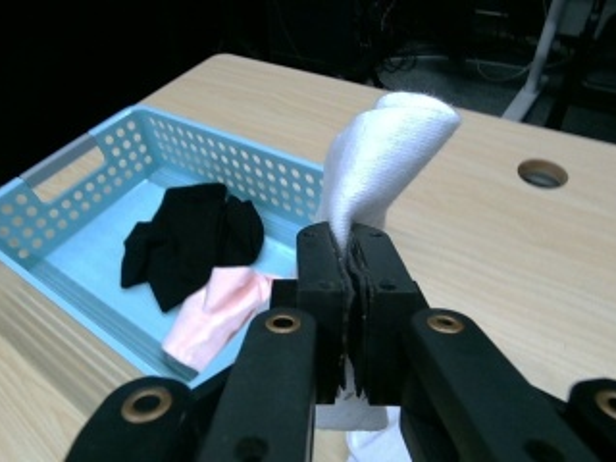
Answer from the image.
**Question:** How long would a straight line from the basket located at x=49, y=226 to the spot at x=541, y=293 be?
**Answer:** 46.6 centimetres

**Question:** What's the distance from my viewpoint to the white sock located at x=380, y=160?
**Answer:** About 11.2 centimetres from the camera.

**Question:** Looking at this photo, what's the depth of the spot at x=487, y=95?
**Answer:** Approximately 167.5 centimetres.

